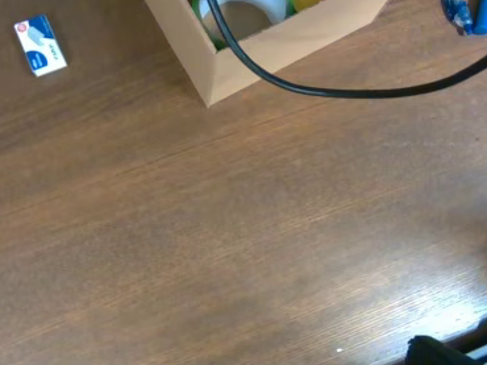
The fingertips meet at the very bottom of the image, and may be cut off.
gap between jaw tips and the eraser located at (x=46, y=61)? A rough figure will do. -> Distance is 373 mm.
